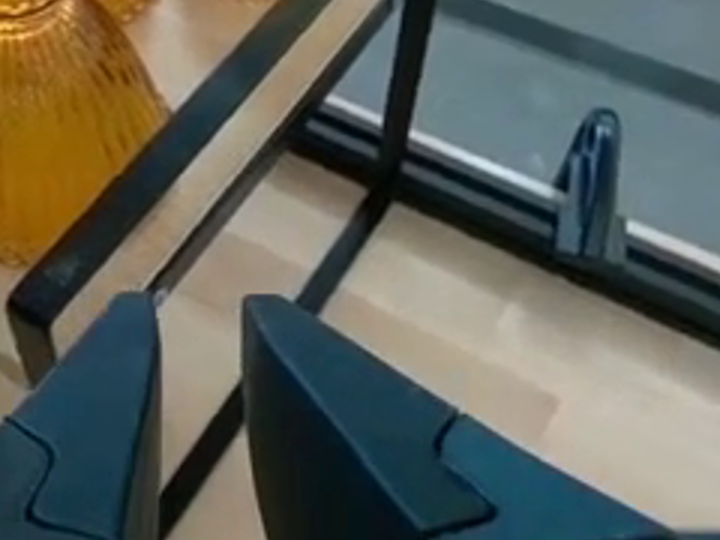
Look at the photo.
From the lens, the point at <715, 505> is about 0.379 metres away.
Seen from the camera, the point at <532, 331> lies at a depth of 0.410 metres.
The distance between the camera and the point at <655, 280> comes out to 0.412 metres.
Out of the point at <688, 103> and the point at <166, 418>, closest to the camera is the point at <166, 418>.
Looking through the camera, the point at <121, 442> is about 0.071 metres away.
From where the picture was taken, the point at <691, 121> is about 1.703 metres away.
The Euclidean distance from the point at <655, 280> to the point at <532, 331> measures 0.050 metres.
